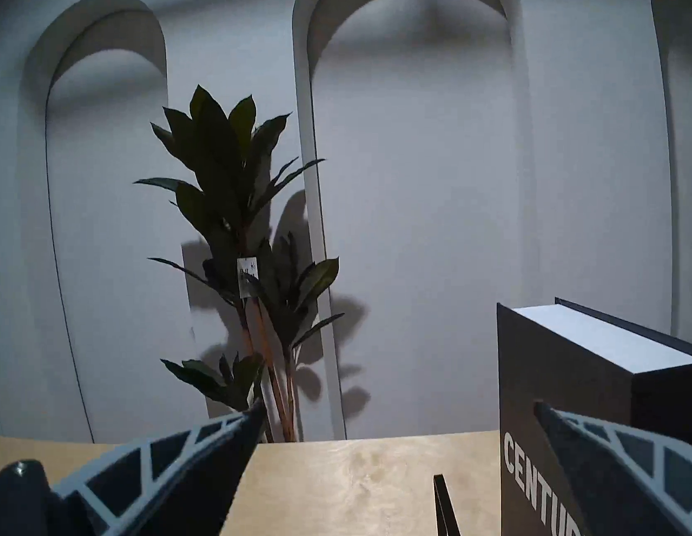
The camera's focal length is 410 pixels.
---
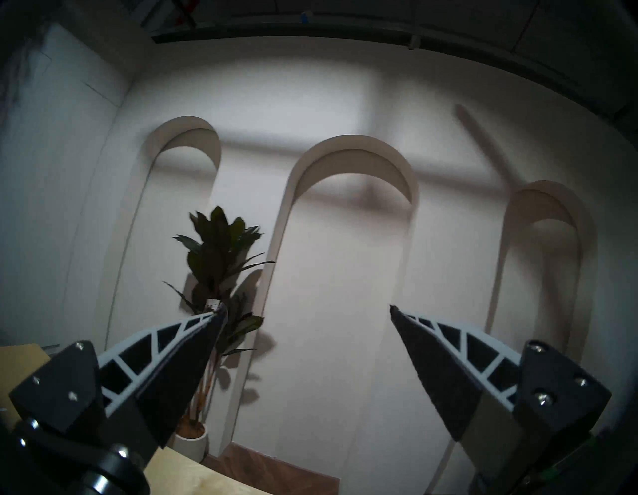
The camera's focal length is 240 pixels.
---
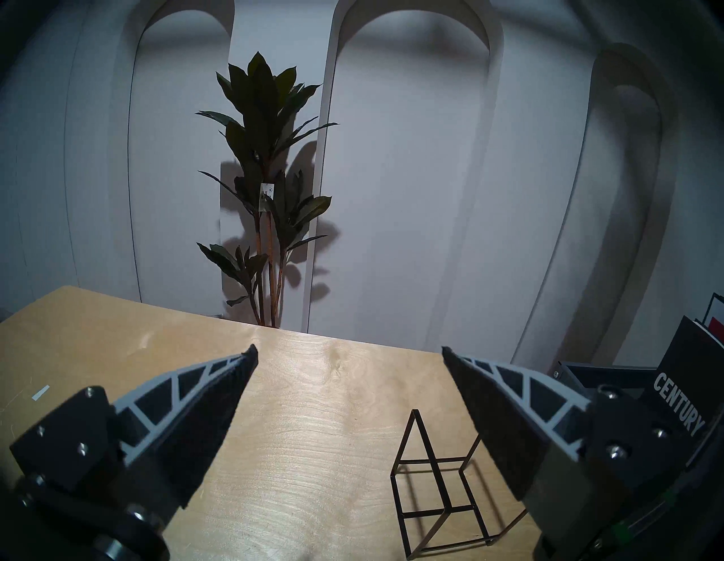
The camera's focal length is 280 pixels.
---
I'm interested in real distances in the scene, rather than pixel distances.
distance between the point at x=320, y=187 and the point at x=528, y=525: 1.6 metres
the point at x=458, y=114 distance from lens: 1.3 metres
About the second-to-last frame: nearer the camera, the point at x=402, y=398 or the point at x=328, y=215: the point at x=402, y=398
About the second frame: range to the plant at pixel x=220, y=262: 1.2 metres
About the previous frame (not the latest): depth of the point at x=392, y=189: 1.6 metres
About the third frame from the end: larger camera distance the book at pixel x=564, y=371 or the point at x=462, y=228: the point at x=462, y=228
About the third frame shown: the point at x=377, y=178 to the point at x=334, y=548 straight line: 1.5 metres
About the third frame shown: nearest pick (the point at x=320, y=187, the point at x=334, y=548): the point at x=334, y=548
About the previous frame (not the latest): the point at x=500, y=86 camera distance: 1.4 metres
